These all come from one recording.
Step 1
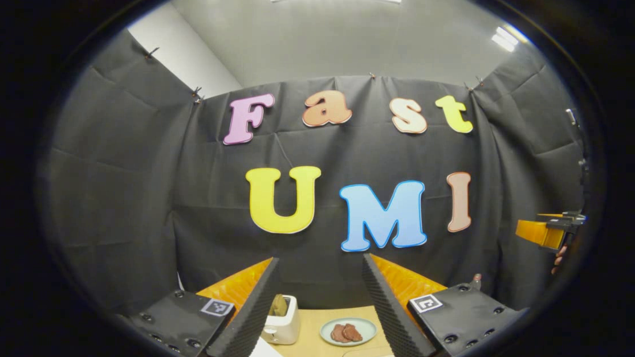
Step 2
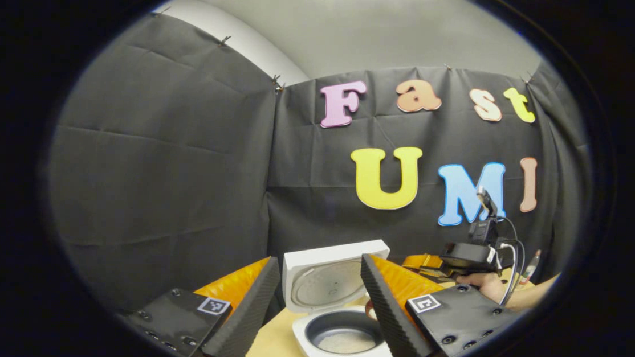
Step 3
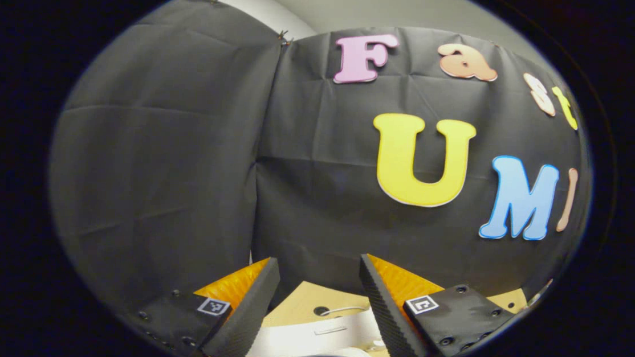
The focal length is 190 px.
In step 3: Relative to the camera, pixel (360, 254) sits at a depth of 61 cm.
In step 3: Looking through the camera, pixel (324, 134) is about 70 cm away.
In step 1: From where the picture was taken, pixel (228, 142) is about 93 cm away.
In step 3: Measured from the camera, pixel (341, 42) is 67 cm away.
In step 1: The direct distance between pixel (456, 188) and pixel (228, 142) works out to 118 cm.
